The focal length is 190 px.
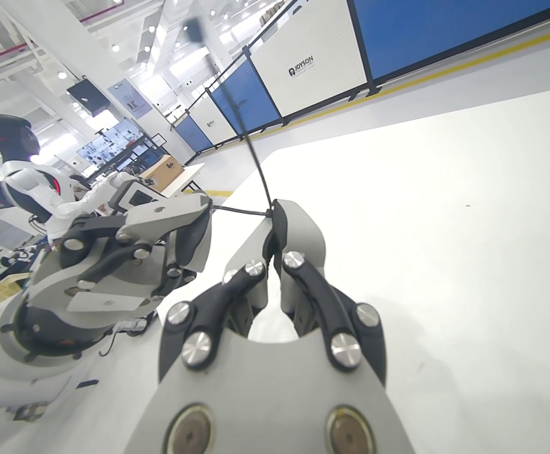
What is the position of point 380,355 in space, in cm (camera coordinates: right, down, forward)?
(2.9, 4.5, 6.0)

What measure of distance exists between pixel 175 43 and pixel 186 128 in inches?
75.32

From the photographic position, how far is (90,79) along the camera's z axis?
299.8 cm

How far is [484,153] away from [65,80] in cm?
543.1

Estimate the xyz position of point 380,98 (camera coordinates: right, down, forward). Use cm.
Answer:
(93.6, -117.1, 194.8)

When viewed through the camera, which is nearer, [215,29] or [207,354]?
[207,354]

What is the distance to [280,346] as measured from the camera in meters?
0.060

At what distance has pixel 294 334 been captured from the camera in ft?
0.748

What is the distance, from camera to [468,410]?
13.2cm

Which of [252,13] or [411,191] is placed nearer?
[411,191]

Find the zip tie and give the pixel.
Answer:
(257, 163)

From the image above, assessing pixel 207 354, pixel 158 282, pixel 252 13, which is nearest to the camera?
pixel 207 354

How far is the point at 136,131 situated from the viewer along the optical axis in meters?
3.443

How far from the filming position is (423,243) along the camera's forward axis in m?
0.220

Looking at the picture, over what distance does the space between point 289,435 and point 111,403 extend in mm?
1935

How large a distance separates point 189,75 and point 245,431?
598.6cm

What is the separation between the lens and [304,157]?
512 mm

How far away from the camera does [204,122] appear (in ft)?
12.621
